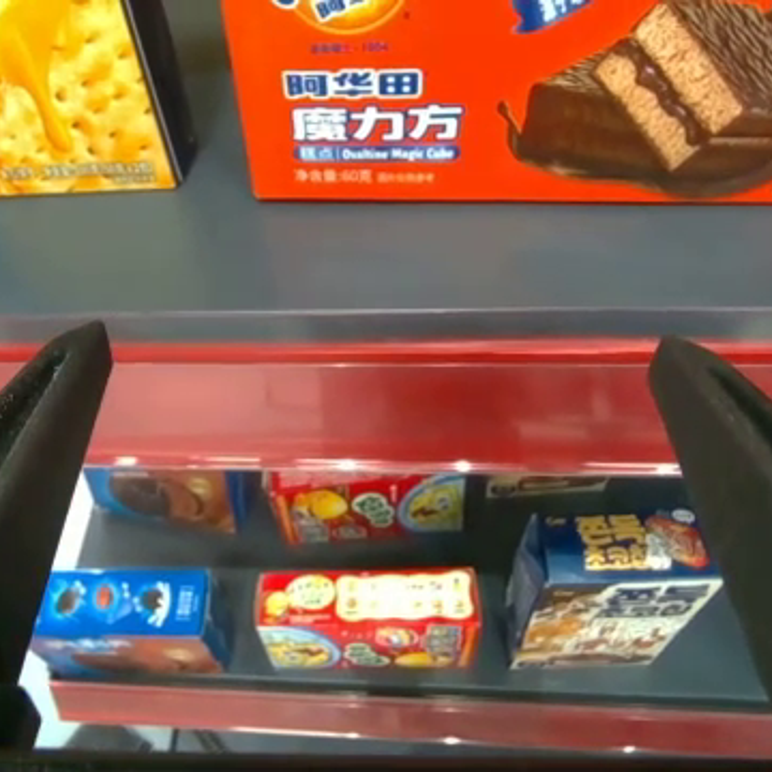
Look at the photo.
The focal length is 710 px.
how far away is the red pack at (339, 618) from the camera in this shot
approx. 468 millimetres
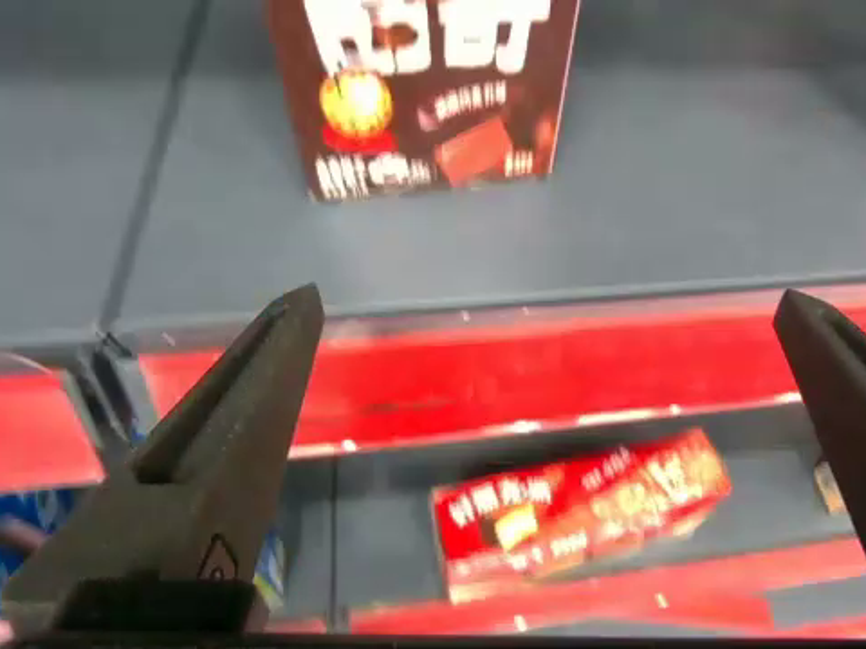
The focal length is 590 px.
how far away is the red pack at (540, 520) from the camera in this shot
approx. 471 millimetres
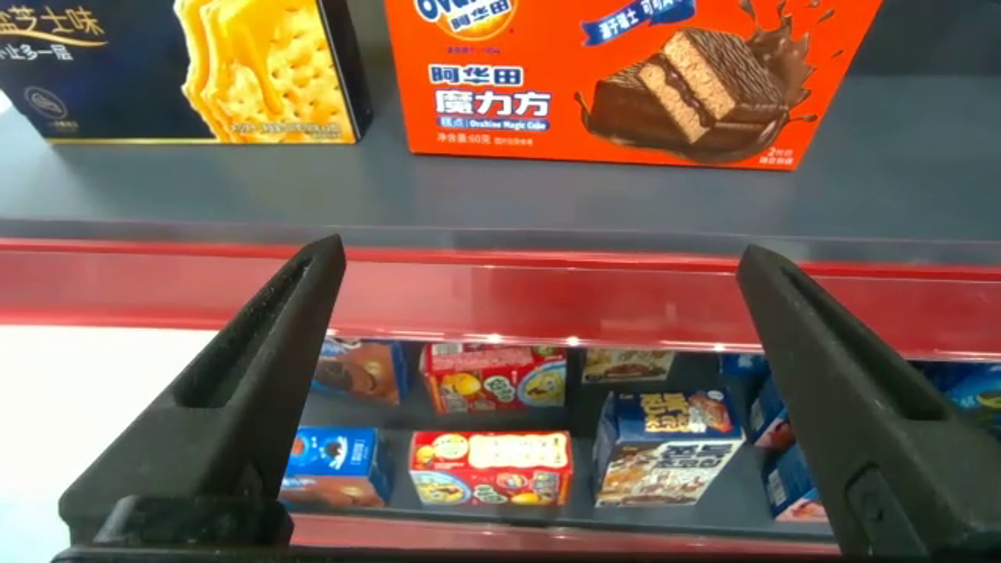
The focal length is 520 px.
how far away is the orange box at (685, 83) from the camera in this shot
approx. 216 millimetres
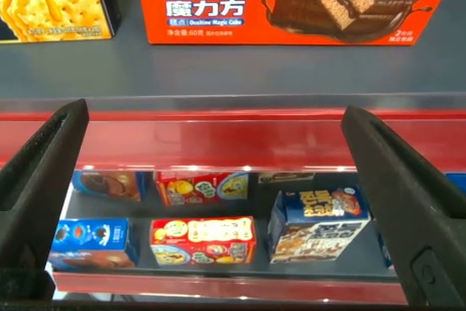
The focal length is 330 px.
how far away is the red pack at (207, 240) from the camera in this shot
approx. 467 millimetres
